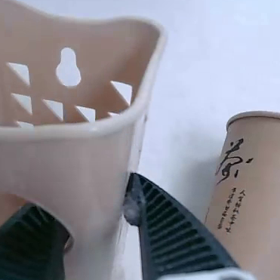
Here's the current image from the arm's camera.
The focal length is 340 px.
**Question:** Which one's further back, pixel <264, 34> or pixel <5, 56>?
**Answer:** pixel <264, 34>

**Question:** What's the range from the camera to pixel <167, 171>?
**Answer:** about 268mm

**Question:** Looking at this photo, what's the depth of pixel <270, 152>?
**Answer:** about 195mm

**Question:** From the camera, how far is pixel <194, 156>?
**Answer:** about 274mm

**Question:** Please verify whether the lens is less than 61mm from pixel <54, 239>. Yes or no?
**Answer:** no

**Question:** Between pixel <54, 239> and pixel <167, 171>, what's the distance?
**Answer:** about 177mm

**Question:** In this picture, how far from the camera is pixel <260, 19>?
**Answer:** about 328mm

